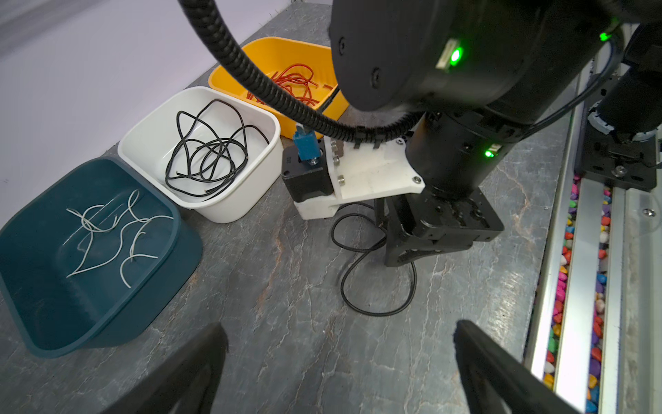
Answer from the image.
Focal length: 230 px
1. sideways move needed to align with the white bin @ <148, 144>? In cm, please. Round it.
Looks like 30 centimetres left.
2. How far are the fingers' ends from the teal bin @ <81, 311>? In cm, please. Round it.
My estimate: 37 centimetres.
3. What's the approach distance from the fingertips to the white bin @ <148, 144>? In cm, please. Round it.
I'd say 33 centimetres.
